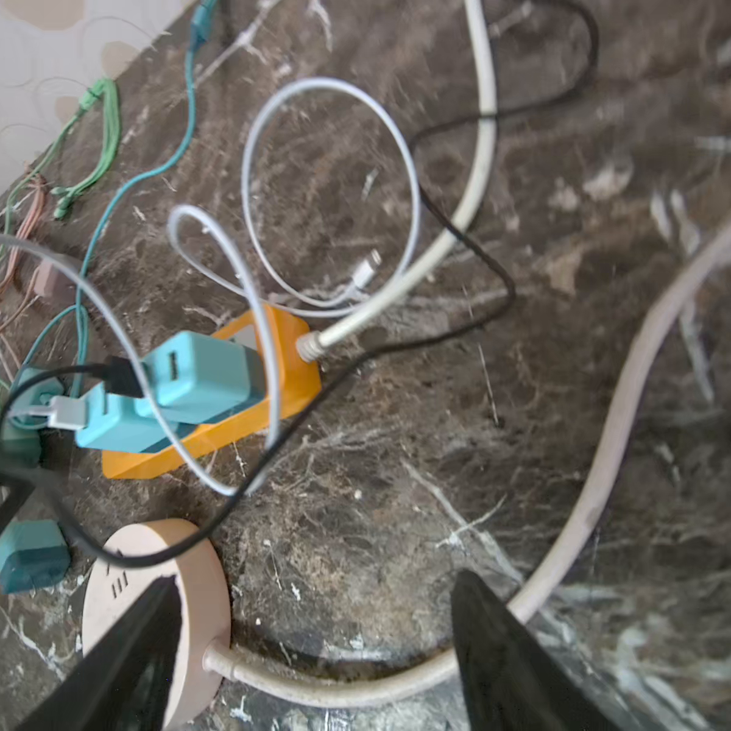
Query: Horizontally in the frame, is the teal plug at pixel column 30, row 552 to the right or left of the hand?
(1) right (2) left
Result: (2)
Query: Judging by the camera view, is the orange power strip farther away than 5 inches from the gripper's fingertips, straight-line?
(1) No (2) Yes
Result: (2)
